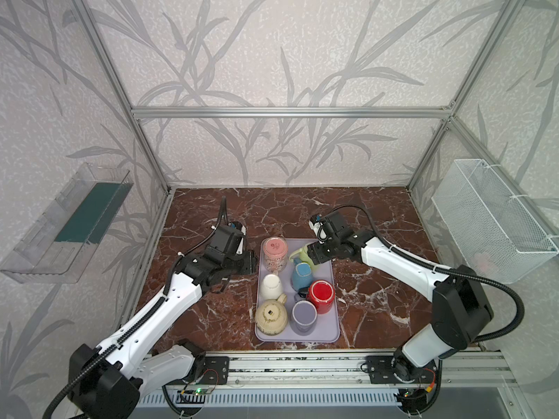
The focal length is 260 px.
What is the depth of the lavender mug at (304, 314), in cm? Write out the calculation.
Edges: (291, 314), (317, 314)
Actual span ≈ 7.8 cm
Span in the image = 317 - 291 = 26 px
Depth = focal length · actual span / span in the image = 260 · 7.8 / 26 = 78.0 cm
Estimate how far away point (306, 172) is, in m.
1.23
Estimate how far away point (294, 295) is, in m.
0.87
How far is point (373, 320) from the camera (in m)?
0.85
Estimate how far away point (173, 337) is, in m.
0.82
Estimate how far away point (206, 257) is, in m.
0.60
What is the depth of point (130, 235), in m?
1.00
